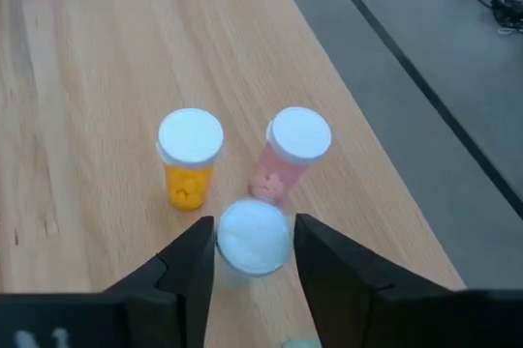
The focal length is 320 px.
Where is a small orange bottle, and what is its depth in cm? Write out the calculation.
Pixel: (189, 144)
Edge pixels: (158, 150), (212, 166)
Size in the image = sqrt((212 - 158)^2 + (166 - 150)^2) = 56 px
Real size ≈ 2.3 cm
Distance = focal length * real size / size in the image = 320 * 2.3 / 56 = 13.1 cm
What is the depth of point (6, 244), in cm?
29.1
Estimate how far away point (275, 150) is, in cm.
13.7
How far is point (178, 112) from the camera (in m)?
0.132
